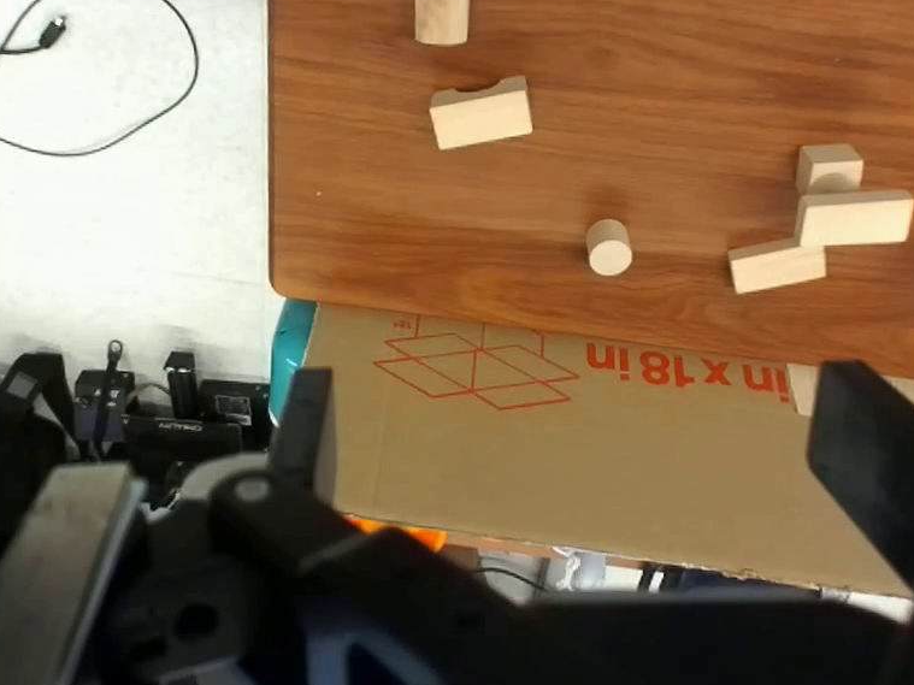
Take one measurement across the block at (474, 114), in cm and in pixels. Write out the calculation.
Physical size ≈ 6.1 cm
Edge pixels: (433, 122), (527, 104)
Size in pixels = sqrt((527 - 433)^2 + (122 - 104)^2) = 96 px
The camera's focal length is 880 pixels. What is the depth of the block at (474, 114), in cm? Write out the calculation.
Depth = focal length * physical size / size in pixels = 880 * 6.1 / 96 = 55.9 cm
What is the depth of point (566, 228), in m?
0.63
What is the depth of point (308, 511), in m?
0.11
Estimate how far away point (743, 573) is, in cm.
56.9
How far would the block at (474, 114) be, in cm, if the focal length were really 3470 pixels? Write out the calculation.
Depth = focal length * physical size / size in pixels = 3470 * 6.1 / 96 = 220.5 cm
